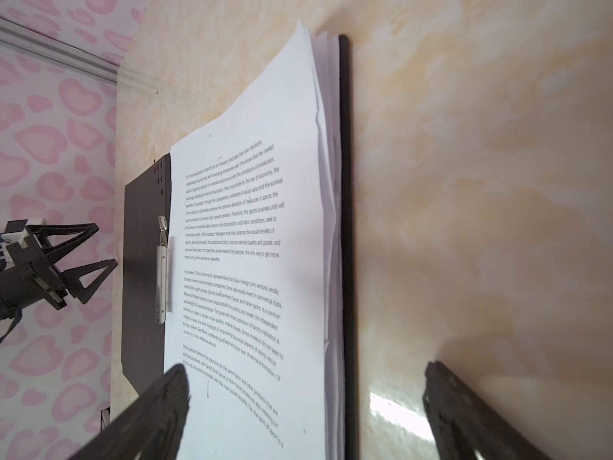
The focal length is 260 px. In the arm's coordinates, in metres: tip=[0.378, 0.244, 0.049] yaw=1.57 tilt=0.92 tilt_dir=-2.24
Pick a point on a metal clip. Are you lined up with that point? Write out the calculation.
Metal clip: at (163, 267)
Going straight down, the gripper lands at: (355, 350)
Gap right in the picture ≈ -0.249 m
Gap up in the picture ≈ 0.022 m
Picture right, in the arm's axes = (cos(yaw), sin(yaw)) = (cos(1.57), sin(1.57)) = (0.001, 1.000)
Picture up, in the arm's axes = (-sin(yaw), cos(yaw)) = (-1.000, 0.001)
Move = gap right × picture right + gap up × picture up = -0.249 × (0.001, 1.000) + 0.022 × (-1.000, 0.001) = (-0.022, -0.249) m
Goal = tip + move = (0.378, 0.244) + (-0.022, -0.249) = (0.356, -0.005) m
Length of the move = √((-0.022)² + (-0.249)²) = 0.250 m
Lined up (within 0.02 m)? 0.250 ≥ 0.02, so no
